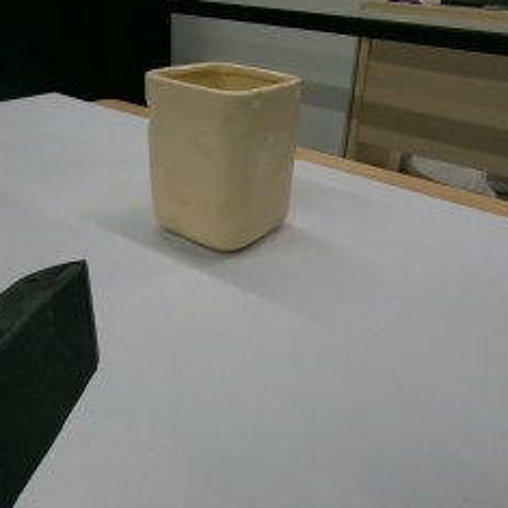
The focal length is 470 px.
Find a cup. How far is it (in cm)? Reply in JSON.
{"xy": [221, 152], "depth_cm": 27.7}
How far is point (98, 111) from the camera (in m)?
0.618
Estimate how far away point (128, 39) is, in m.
1.523
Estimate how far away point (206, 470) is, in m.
0.179
